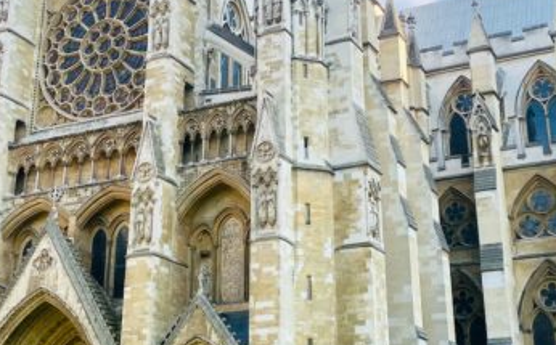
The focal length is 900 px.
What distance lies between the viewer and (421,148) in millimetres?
25534

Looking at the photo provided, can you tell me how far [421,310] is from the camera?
78.5 ft

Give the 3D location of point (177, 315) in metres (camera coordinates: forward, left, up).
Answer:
(21.39, 2.36, -3.34)

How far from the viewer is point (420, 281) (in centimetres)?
2427

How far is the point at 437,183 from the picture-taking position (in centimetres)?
3057

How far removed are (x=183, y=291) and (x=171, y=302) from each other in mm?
620

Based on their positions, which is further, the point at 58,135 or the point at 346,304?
the point at 58,135

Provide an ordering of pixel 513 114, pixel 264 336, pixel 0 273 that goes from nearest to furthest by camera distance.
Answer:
pixel 264 336
pixel 0 273
pixel 513 114

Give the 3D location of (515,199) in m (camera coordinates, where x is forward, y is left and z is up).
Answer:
(28.98, -7.55, -0.86)

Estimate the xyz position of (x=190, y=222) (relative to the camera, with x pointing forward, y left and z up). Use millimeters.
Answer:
(22168, 2143, -1210)

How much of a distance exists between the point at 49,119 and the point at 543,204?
15.4 meters

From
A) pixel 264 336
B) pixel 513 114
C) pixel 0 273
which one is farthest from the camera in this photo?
pixel 513 114

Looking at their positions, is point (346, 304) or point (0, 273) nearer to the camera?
point (346, 304)

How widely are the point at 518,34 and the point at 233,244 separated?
55.2ft

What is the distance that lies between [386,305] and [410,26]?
1354 cm

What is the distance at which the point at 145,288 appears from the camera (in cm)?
2044

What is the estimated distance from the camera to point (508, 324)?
85.5 ft

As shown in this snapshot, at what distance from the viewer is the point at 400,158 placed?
75.8 ft

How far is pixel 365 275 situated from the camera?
20.0 m

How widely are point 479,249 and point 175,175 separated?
1102 cm

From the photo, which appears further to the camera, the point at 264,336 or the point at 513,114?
the point at 513,114

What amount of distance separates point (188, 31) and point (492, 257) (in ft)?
36.8

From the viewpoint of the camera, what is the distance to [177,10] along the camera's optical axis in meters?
23.1
